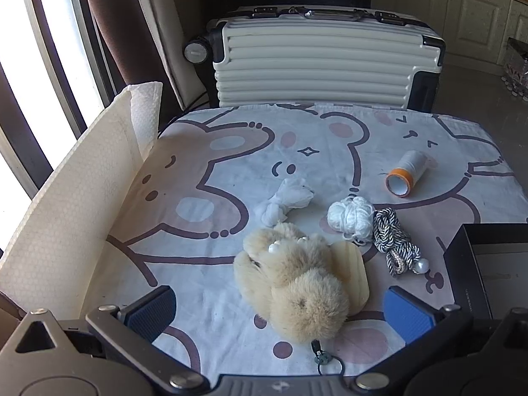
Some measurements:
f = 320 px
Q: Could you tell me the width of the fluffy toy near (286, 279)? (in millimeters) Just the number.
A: 95
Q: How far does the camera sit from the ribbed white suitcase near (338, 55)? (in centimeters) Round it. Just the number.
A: 56
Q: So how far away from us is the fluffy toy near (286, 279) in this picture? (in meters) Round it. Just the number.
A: 0.31
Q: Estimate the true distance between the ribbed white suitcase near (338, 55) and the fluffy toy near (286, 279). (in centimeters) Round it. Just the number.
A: 47
